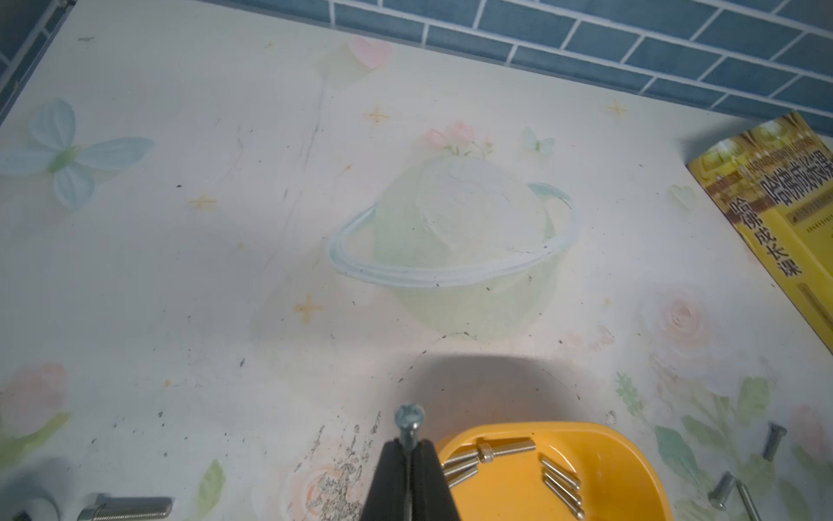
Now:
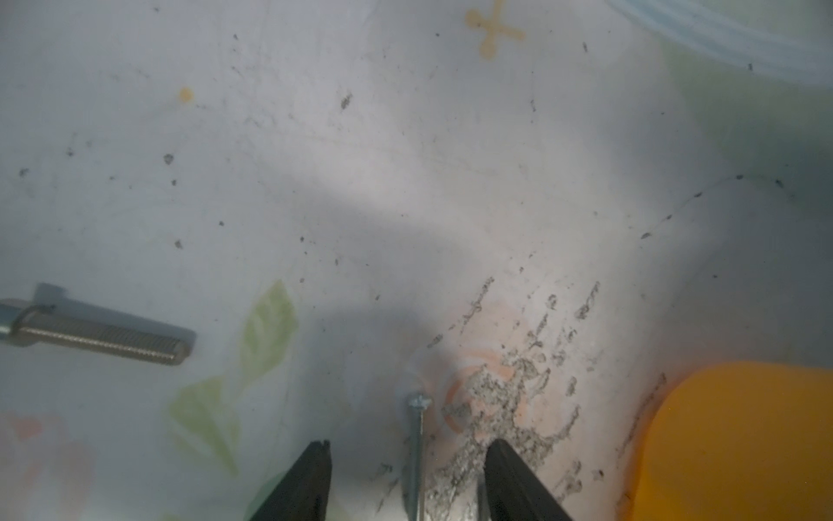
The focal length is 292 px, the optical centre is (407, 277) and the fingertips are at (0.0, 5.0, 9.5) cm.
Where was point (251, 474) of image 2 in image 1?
out of view
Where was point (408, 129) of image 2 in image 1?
[273, 366]
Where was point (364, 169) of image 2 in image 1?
[252, 391]
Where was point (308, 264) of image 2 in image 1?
[229, 446]
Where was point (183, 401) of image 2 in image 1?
out of view
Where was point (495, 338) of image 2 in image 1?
[329, 456]
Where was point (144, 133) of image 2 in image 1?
[148, 406]
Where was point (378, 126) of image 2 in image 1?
[258, 369]
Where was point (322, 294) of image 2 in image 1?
[237, 459]
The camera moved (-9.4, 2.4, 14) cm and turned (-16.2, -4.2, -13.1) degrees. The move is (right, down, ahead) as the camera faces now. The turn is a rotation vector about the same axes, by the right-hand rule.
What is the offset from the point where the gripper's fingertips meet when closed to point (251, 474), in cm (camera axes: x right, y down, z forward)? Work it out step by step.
Same point in image 1: out of view, so can't triangulate
Estimated depth: about 9.6 cm
Right of the camera: about -5.1 cm
Down from the camera: about 6.1 cm
Offset = (right, down, depth) - fingertips = (-5.1, 6.1, 9.6) - (0.0, 5.0, 9.5) = (-5.1, 1.1, 0.1) cm
Between the fingers? no
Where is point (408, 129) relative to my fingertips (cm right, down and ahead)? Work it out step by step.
Same point in image 1: (273, 366)
Lens distortion: small, but non-square pixels can throw off triangulation
Estimated depth: about 10.6 cm
Right of the camera: about 0.0 cm
Down from the camera: about -5.1 cm
Offset = (right, down, depth) - fingertips = (0.0, -5.1, 10.6) - (0.0, 5.0, 9.5) = (0.0, -10.1, 1.1) cm
Between the fingers? no
